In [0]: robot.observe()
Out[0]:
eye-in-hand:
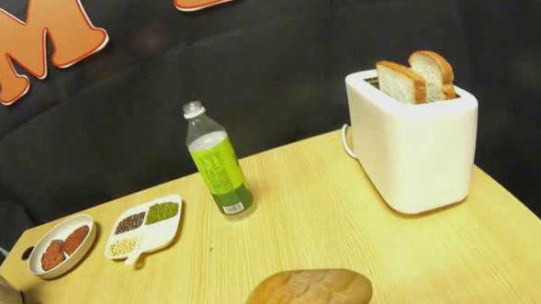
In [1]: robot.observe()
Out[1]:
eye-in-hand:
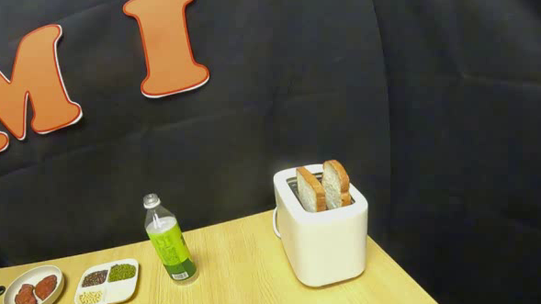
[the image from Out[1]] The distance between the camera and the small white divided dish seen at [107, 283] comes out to 0.493 metres.
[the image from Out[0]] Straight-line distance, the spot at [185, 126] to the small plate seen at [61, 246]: 0.420 metres.
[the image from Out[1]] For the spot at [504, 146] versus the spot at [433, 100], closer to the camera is the spot at [504, 146].
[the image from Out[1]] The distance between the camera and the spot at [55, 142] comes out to 0.588 metres.
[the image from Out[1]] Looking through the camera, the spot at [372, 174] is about 0.845 metres away.
